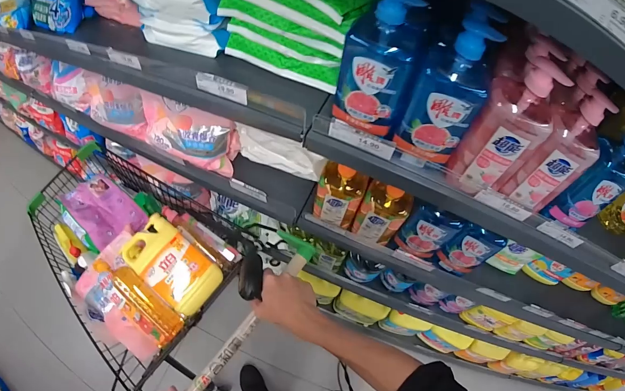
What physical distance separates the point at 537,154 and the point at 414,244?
0.385 m

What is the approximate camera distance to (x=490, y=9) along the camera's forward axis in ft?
1.097

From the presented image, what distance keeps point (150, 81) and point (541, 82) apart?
2.065ft

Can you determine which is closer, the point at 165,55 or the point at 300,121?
the point at 300,121

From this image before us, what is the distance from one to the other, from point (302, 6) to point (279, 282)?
0.439m

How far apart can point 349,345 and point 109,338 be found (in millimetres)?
606

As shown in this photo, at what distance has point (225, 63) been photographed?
1.889 ft

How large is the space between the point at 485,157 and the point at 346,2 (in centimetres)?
28.8

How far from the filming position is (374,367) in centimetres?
43.4

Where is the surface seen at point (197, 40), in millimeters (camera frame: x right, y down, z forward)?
(-218, -295, 548)

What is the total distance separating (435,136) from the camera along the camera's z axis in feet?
1.359

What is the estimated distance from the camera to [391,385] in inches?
16.19

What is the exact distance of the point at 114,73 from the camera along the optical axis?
0.568m

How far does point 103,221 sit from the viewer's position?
81.2 centimetres

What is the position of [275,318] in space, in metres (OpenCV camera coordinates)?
(-0.058, 0.200, 0.503)

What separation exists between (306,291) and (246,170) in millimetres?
411

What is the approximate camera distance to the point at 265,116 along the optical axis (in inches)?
20.05

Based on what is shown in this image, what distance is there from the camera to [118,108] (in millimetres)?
734

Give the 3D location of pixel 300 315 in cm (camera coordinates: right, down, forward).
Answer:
(-1.7, 19.2, 49.9)
